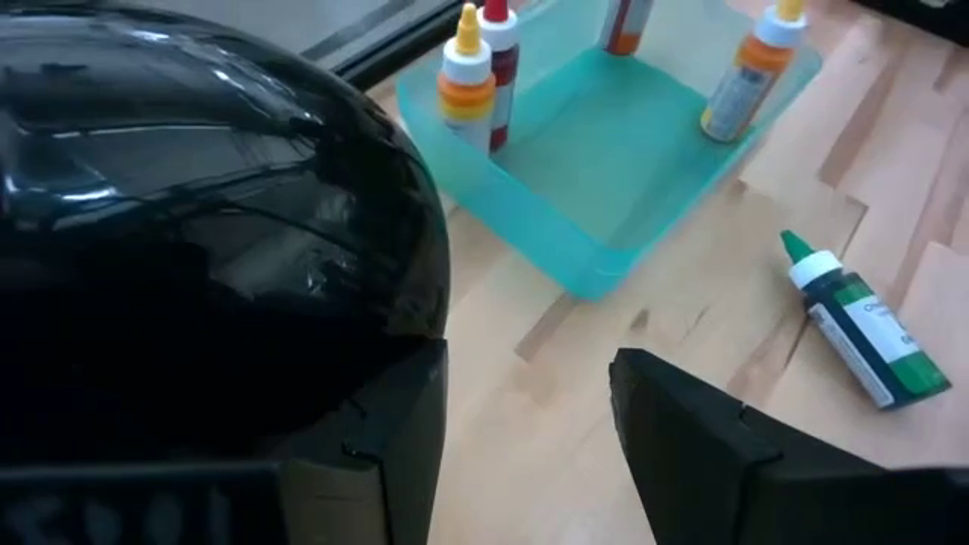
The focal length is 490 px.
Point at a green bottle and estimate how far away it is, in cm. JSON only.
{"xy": [894, 368], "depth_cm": 26.2}
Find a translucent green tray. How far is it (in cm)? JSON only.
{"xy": [607, 165], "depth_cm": 36.7}
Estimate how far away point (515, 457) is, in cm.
25.4
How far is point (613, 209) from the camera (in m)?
0.345
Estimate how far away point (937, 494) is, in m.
0.039
